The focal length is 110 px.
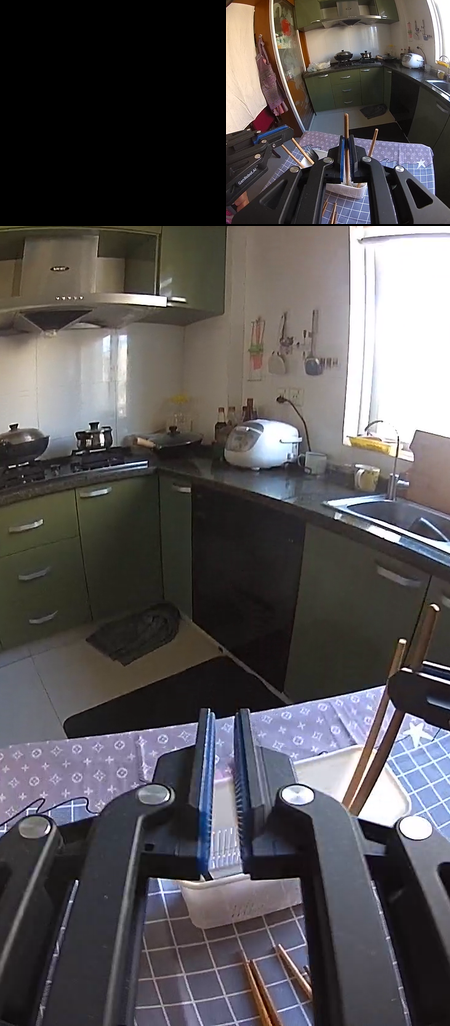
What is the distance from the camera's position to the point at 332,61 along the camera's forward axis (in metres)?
1.92

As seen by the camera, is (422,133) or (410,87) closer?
(422,133)

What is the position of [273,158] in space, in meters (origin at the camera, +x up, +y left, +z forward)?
(-0.676, 0.956, 1.238)

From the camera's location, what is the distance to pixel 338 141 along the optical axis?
450mm

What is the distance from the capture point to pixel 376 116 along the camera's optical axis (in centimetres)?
167.6

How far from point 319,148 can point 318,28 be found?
2055 mm

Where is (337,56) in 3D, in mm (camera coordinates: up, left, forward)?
(902, 21, 1573)

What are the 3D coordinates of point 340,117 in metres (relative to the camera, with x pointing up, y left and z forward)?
(-0.093, -0.052, 1.830)

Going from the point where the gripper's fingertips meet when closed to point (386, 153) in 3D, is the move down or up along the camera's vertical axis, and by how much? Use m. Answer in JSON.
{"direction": "down", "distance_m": 0.118}

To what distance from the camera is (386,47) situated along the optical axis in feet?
5.61

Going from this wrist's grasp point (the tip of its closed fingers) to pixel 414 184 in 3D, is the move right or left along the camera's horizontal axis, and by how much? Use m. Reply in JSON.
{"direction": "right", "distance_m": 0.040}

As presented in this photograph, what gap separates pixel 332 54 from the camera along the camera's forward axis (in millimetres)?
1844

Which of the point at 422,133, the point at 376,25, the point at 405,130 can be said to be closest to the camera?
the point at 422,133

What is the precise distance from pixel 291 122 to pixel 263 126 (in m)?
0.42

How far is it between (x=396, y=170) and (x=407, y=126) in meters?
1.27

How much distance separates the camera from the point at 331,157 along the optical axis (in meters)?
0.09

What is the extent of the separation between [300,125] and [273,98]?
0.50 meters

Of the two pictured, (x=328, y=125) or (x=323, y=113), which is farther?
(x=323, y=113)

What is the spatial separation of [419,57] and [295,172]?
1655 mm

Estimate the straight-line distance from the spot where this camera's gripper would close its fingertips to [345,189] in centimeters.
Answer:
12.6

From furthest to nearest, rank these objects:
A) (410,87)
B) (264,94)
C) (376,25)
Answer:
(376,25) > (264,94) > (410,87)

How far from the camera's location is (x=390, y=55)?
152.0cm

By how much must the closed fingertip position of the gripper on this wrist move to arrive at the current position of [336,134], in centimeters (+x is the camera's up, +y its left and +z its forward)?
(-27.9, 3.0, 139.3)

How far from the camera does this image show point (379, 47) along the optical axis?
172.6 cm

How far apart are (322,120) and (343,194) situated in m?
1.65

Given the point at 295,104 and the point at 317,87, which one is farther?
the point at 317,87

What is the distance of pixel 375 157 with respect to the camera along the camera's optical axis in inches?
13.68
